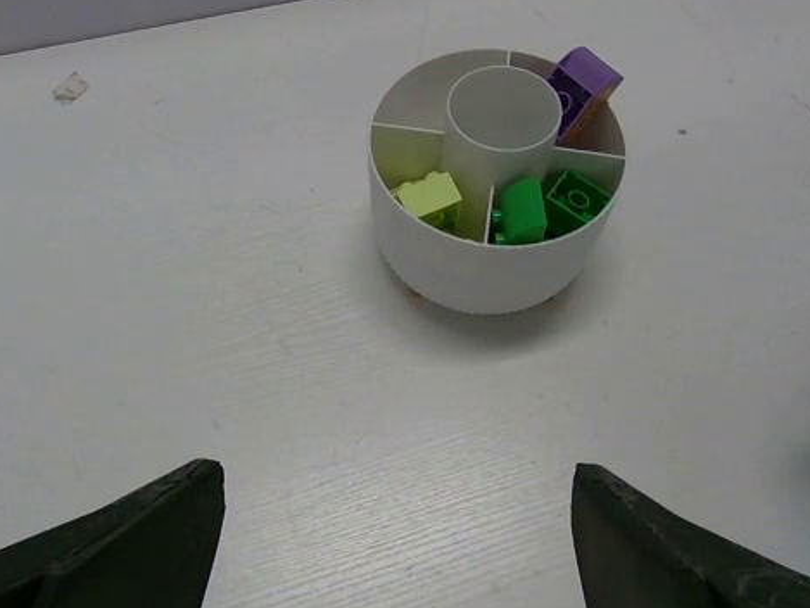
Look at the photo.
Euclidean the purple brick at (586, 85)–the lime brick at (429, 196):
11 cm
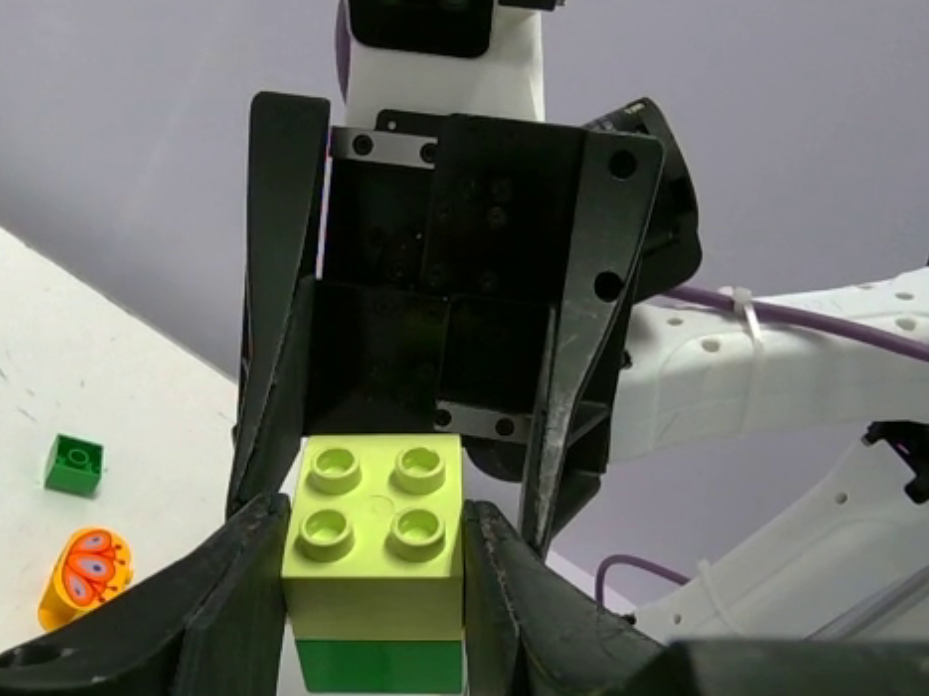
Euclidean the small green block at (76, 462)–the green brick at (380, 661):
43 cm
